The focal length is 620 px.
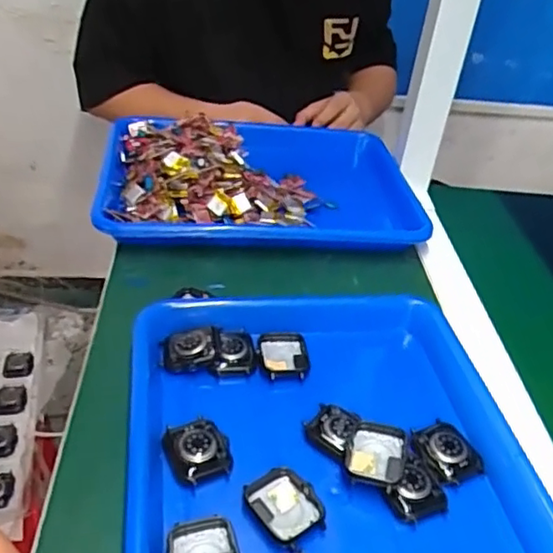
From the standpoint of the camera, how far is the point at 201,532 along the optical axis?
1.167ft

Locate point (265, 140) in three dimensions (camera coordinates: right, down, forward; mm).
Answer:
(-13, -169, 757)

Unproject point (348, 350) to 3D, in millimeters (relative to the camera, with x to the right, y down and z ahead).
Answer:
(60, 62, 511)

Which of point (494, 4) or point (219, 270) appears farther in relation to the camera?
point (494, 4)

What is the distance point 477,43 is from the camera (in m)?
1.192

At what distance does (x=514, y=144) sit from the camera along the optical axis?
1370 millimetres

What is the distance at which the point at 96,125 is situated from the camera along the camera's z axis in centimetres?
120.6

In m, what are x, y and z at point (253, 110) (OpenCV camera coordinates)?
(-0.033, -0.234, 0.858)

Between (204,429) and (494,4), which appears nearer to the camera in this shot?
(204,429)

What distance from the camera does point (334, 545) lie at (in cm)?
36.5

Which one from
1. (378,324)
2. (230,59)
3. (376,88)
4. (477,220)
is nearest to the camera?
(378,324)

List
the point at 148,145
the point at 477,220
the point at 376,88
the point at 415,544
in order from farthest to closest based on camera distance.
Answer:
the point at 376,88, the point at 477,220, the point at 148,145, the point at 415,544

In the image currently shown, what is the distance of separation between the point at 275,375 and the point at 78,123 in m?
0.924

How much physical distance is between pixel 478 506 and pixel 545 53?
1133 mm

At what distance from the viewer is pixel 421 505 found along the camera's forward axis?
0.382 meters

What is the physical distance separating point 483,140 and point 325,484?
3.768ft

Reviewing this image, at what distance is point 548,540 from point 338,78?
87.4 cm

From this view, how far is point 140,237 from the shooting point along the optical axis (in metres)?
0.559

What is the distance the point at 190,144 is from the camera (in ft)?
2.198

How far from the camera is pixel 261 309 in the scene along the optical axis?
0.497 m

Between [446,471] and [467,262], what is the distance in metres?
0.510

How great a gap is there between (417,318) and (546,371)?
544 millimetres

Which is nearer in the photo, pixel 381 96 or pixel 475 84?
pixel 381 96
